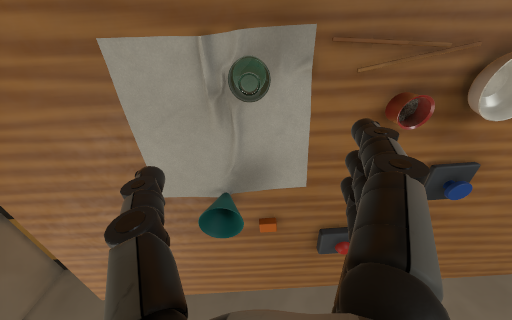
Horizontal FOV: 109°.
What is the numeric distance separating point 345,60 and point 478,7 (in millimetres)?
241

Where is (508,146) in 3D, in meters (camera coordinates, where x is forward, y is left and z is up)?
(0.491, -0.674, 0.036)

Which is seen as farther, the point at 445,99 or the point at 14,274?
the point at 14,274

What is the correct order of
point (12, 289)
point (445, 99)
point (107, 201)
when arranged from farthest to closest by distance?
1. point (12, 289)
2. point (107, 201)
3. point (445, 99)

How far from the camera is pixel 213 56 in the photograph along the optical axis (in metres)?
0.36

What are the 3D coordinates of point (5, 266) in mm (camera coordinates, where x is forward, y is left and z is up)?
(1550, 2110, -897)

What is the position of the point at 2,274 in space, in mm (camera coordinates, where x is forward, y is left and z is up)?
(1529, 2106, -951)

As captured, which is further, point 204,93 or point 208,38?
point 204,93

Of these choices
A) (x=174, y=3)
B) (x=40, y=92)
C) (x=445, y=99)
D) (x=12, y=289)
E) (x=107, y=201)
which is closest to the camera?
(x=174, y=3)

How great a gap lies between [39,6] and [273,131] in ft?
1.58

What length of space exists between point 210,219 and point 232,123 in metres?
0.26

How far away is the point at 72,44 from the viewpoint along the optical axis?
34.9 cm

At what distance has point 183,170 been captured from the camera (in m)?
0.50

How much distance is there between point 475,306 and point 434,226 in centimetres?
173.3

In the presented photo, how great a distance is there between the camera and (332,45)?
361 millimetres

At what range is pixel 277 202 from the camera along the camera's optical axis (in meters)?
0.57

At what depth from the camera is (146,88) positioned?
0.39m

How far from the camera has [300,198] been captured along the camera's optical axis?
1.858 feet

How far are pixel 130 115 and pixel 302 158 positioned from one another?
42.8 cm

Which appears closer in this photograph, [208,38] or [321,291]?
[208,38]

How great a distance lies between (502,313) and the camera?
1458 mm

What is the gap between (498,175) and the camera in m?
0.54

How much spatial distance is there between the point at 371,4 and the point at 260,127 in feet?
0.99
